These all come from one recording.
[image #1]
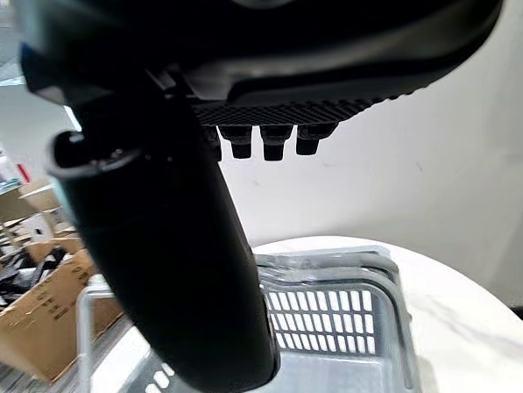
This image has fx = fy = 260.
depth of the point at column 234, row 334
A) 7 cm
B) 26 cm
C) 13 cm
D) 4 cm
A
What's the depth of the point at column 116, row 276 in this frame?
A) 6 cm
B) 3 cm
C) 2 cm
A
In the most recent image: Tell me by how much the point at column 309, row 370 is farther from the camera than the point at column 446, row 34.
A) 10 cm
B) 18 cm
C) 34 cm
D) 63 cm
C
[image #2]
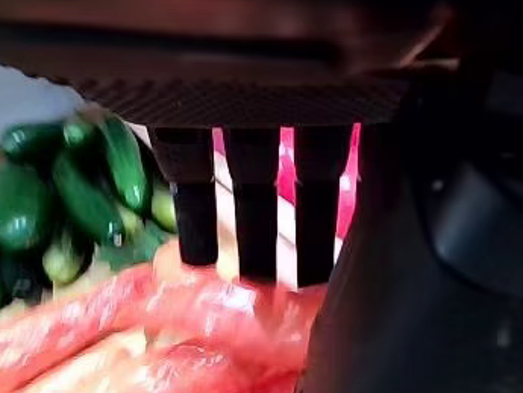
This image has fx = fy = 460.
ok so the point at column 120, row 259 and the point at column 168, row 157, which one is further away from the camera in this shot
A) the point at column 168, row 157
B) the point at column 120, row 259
B
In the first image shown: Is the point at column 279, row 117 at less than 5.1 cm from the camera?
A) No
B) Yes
A
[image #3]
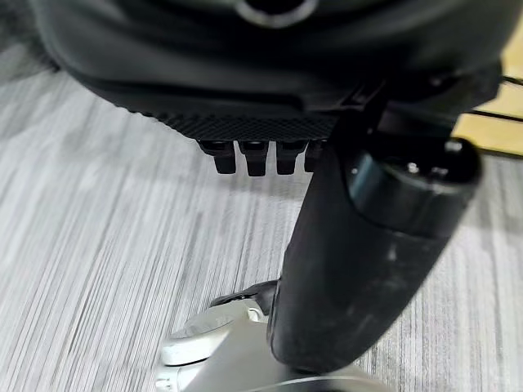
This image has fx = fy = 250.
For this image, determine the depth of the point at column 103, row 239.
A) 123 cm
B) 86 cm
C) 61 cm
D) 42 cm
C
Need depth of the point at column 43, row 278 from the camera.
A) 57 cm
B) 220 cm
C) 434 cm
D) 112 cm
A
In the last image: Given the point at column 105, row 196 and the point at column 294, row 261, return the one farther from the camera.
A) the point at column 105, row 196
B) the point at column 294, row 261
A
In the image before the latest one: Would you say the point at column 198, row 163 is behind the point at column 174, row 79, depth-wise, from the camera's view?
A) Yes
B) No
A
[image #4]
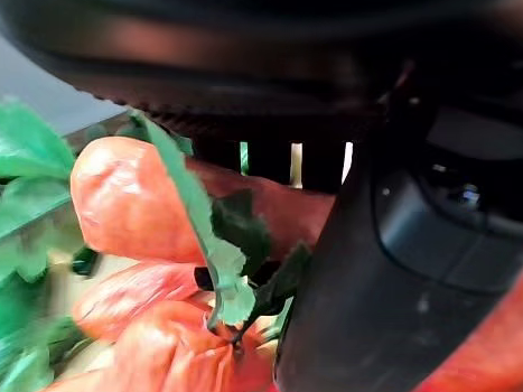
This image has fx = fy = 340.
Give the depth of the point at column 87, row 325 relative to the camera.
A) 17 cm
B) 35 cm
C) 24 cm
A
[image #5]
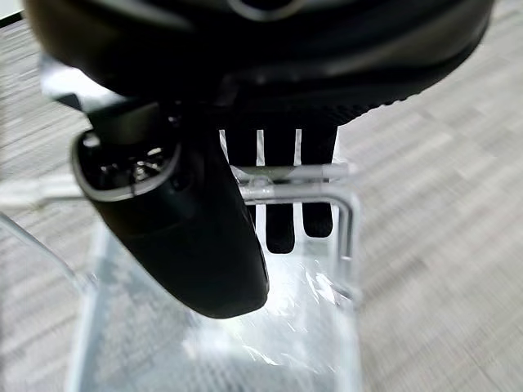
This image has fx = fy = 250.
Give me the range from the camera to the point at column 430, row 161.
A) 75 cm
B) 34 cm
A
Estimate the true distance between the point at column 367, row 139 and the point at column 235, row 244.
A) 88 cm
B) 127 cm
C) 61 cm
A
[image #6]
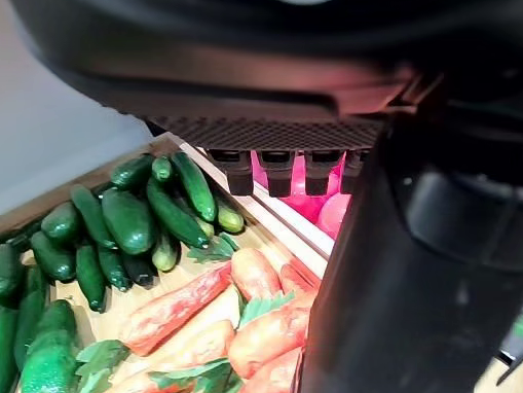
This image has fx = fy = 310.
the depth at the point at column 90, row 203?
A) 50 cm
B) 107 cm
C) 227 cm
A
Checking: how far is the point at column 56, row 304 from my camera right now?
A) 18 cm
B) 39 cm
B
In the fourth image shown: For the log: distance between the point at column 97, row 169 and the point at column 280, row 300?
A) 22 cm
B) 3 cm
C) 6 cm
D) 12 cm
C
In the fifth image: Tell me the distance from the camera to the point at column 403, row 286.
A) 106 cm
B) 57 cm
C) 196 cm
B
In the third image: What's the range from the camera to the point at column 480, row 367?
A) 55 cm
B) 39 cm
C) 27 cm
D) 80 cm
A
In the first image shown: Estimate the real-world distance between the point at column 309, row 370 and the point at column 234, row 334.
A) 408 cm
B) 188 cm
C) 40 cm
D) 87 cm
C
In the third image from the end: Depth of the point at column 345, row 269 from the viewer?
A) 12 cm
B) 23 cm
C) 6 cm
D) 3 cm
C
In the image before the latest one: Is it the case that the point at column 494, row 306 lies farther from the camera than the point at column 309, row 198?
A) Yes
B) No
A
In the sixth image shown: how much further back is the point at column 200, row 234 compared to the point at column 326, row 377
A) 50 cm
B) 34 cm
B
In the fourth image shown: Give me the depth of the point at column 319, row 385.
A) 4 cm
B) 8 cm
B
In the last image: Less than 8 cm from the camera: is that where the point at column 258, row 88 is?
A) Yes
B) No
A
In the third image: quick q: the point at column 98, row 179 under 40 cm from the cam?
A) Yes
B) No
B
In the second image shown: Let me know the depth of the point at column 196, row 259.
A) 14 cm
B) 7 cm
A
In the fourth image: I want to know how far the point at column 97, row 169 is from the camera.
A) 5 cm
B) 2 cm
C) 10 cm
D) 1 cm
C
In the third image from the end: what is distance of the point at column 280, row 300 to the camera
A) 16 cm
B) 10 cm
B
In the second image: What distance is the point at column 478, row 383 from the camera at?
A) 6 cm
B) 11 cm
A
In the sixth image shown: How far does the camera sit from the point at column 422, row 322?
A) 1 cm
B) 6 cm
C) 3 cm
B
